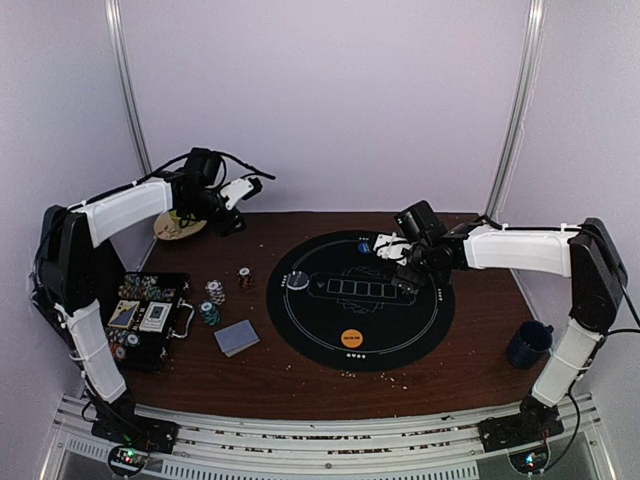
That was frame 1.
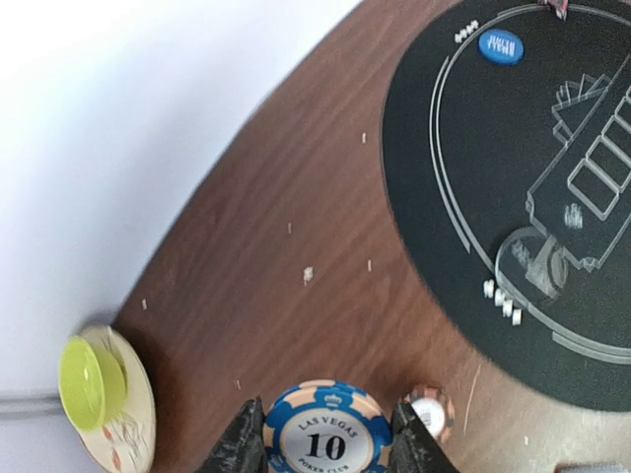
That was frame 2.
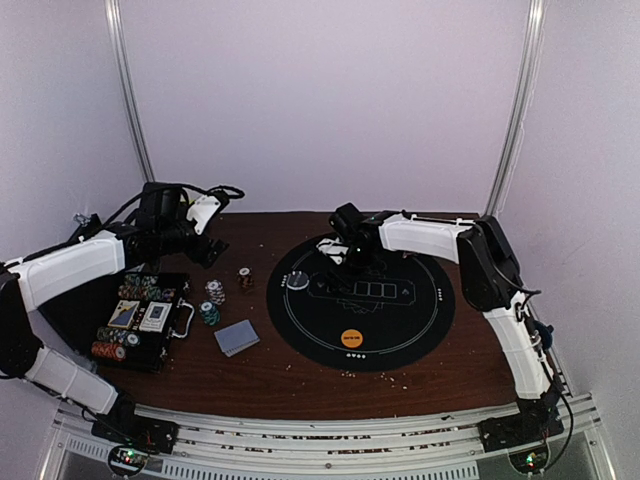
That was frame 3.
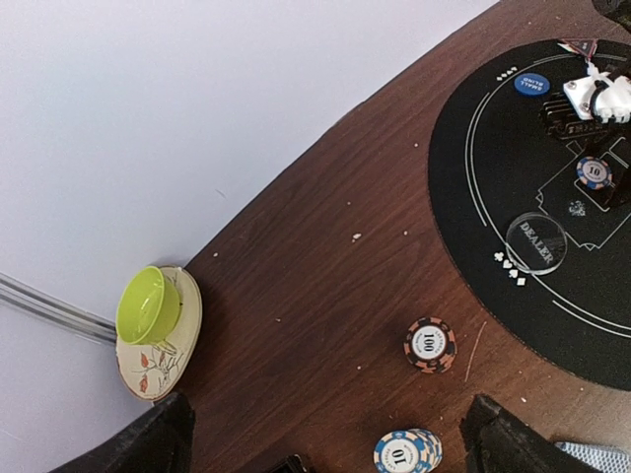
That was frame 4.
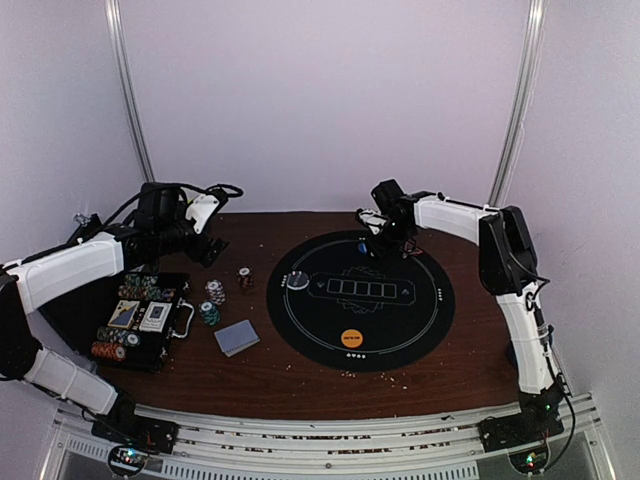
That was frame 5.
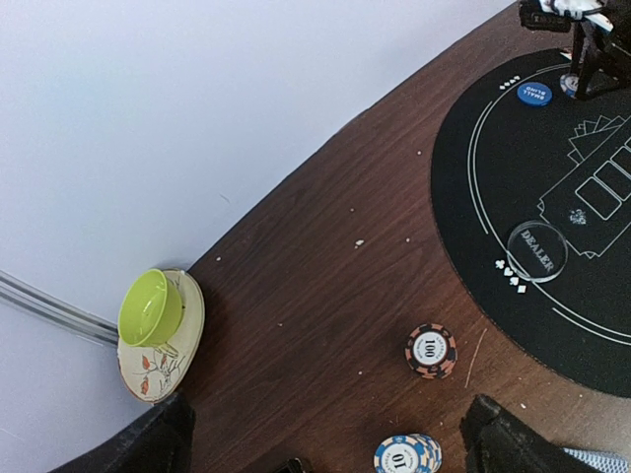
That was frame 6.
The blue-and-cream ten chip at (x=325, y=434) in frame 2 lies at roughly 87 mm from the camera.
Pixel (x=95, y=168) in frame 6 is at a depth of 337 mm.
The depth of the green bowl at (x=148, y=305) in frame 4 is 438 mm.
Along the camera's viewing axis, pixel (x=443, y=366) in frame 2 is 239 mm out.
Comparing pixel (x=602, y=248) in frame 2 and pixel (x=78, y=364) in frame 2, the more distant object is pixel (x=78, y=364) in frame 2.
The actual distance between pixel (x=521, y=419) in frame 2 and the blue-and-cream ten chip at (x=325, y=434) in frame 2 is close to 213 mm.
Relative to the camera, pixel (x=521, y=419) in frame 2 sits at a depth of 207 mm.
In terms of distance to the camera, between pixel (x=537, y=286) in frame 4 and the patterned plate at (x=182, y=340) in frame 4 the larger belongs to the patterned plate at (x=182, y=340) in frame 4.
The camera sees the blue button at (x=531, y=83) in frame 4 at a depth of 339 mm.
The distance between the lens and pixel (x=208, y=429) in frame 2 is 292 mm.
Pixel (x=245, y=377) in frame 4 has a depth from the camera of 346 mm.
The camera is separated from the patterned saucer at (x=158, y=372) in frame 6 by 400 mm.
